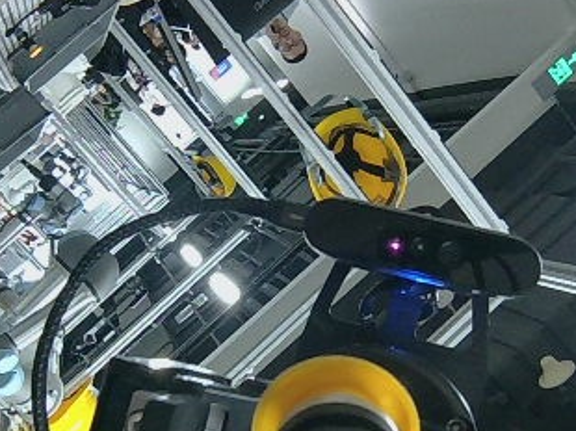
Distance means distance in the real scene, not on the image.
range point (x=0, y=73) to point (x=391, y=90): 1295 millimeters
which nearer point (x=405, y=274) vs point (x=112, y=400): point (x=112, y=400)
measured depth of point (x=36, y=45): 2254 millimeters
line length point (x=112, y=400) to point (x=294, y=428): 69 millimeters
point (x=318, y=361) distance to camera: 200 millimeters
